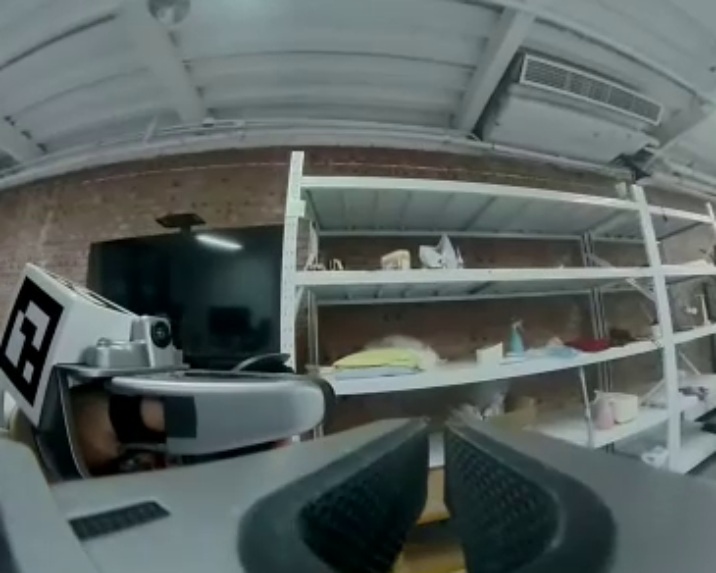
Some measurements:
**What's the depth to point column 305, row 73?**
approximately 1.8 m

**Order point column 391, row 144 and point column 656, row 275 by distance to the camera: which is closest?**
point column 656, row 275

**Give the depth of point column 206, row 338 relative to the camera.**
approximately 1.3 m

